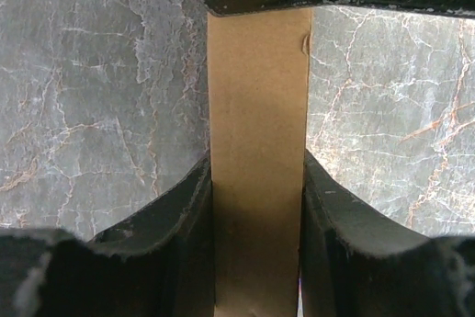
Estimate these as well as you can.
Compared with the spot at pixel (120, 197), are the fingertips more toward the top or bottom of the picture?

The fingertips are nearer the top of the picture than the spot at pixel (120, 197).

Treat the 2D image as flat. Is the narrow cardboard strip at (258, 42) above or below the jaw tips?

The narrow cardboard strip at (258, 42) appears above the jaw tips in the 2D image.

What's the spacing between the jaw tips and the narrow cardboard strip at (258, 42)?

The narrow cardboard strip at (258, 42) is 2.5in away.

